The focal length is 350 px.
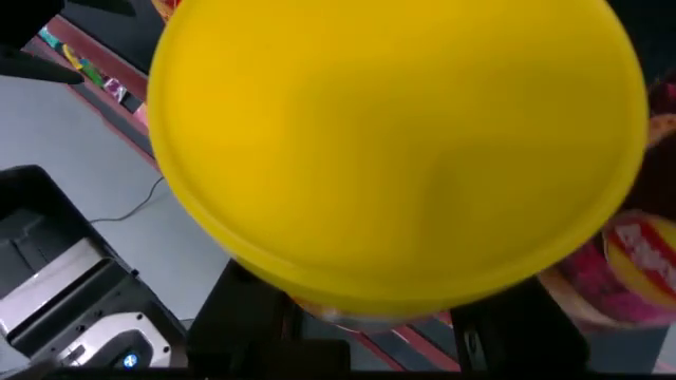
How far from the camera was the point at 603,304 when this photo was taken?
154 mm

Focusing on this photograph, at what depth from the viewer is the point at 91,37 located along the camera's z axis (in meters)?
0.502

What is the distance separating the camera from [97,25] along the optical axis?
1.684 feet

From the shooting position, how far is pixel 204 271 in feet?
4.133

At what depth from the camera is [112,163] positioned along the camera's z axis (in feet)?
4.921

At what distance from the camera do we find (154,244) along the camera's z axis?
52.72 inches

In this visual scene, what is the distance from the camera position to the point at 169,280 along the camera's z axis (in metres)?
1.271

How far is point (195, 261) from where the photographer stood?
1.283m

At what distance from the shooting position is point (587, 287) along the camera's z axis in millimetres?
157
